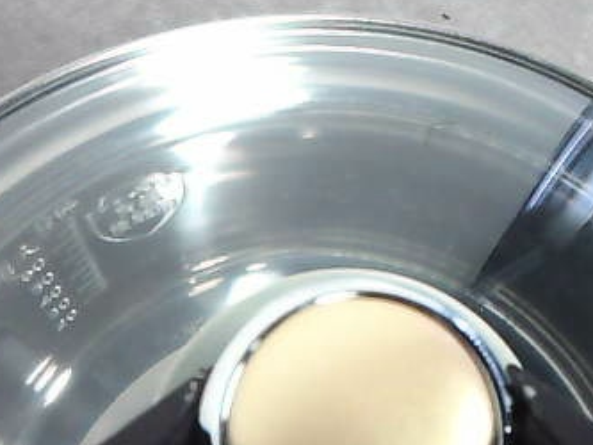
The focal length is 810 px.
Compute the depth of the knob seen at (360, 431) in camera coordinates. Answer in centimetres. -> 10.2
Please give distance of the knob seen at (360, 431) from the spot at (453, 219). Answer in centimetres. -> 11.2
Of the spot at (547, 4) and the spot at (453, 219), which sits deeper in the scene? -> spot at (547, 4)
Any idea how far the spot at (547, 4) is from the spot at (276, 34)? Answer in centimetres. -> 23.9
